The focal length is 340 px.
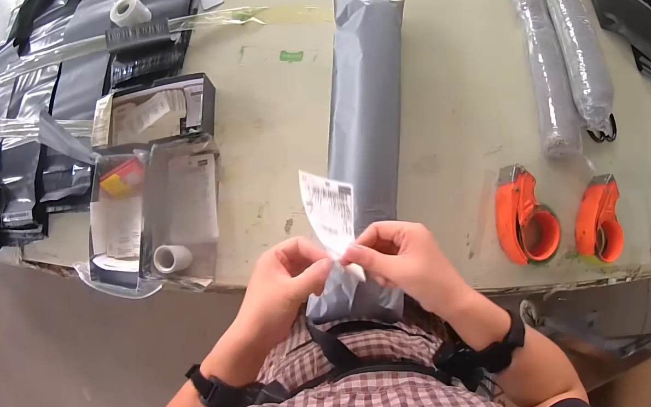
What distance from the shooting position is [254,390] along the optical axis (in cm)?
30.9

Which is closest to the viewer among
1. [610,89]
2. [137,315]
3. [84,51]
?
[610,89]

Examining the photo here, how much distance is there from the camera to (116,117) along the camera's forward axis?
0.515 m

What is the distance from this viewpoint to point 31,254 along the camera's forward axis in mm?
521

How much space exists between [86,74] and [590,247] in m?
1.026

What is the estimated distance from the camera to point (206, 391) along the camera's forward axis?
0.288 meters

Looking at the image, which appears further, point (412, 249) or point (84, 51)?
point (84, 51)

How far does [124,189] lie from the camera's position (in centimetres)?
49.1

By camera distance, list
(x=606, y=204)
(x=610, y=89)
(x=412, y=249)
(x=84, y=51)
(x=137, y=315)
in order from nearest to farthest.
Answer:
(x=412, y=249) → (x=610, y=89) → (x=606, y=204) → (x=84, y=51) → (x=137, y=315)

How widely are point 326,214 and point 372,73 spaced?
0.226 m

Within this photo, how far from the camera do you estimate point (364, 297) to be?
42.3cm

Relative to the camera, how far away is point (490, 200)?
0.510m

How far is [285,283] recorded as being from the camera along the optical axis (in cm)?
30.7

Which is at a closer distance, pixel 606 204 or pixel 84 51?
pixel 606 204

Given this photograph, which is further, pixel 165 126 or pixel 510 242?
pixel 165 126

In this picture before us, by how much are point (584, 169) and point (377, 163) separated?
0.441 m

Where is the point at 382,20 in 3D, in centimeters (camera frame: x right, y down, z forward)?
(9.1, -29.3, 47.6)

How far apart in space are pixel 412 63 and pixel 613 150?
0.493 metres

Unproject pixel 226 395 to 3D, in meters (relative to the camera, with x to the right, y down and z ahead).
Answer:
(-0.098, 0.192, 0.288)

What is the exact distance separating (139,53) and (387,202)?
0.536 meters

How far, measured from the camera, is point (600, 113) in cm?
40.1

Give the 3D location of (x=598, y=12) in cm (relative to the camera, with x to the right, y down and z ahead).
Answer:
(71.8, -50.9, 55.2)

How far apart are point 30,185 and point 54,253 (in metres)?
0.156
